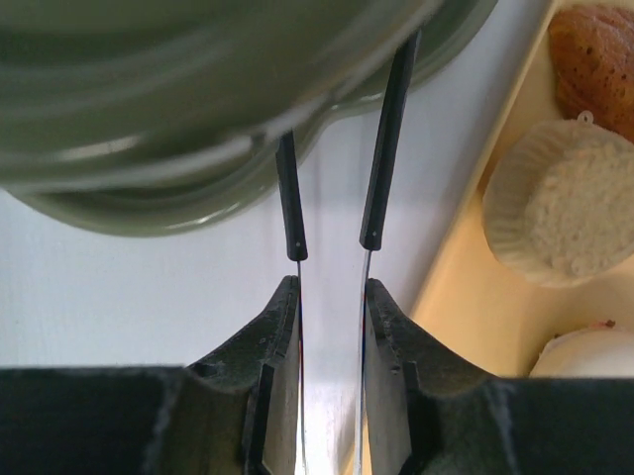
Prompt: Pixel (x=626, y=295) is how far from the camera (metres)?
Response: Approximately 0.194 metres.

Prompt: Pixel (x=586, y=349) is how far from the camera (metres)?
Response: Approximately 0.172 metres.

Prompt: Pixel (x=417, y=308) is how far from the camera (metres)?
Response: Approximately 0.194 metres.

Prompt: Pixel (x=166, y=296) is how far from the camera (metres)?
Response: Approximately 0.199 metres.

